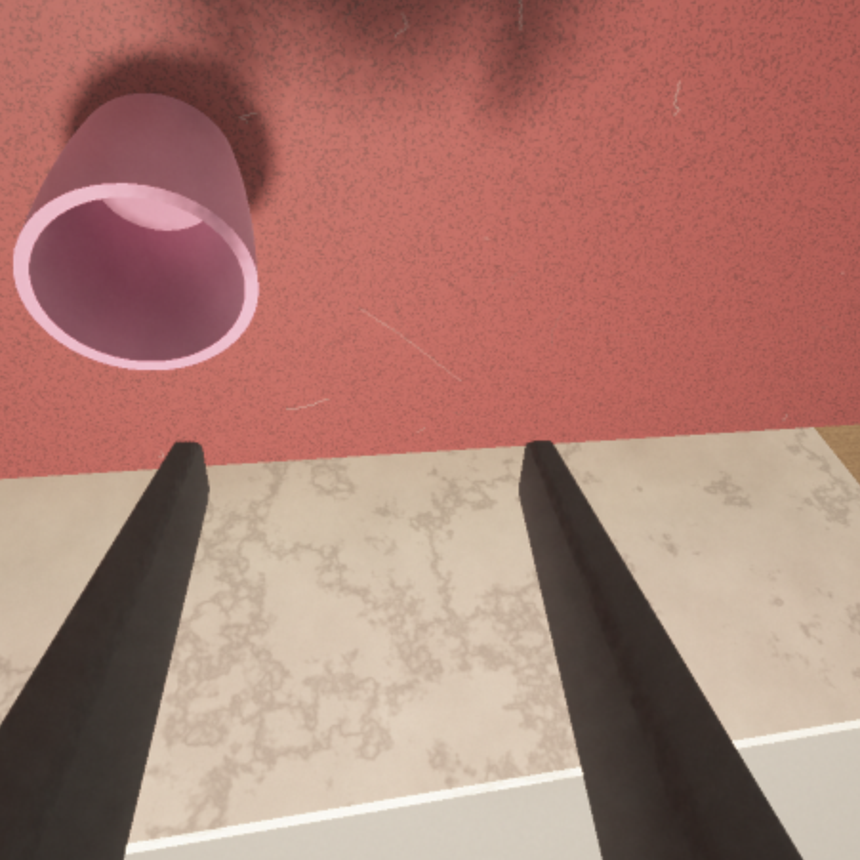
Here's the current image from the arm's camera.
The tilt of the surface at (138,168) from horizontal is 89°.
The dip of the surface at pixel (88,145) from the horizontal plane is 86°.
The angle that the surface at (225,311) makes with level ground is 89°.
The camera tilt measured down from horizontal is 39°.
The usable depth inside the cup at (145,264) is 7.0 centimeters.
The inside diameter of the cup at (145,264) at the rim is 6.0 centimeters.
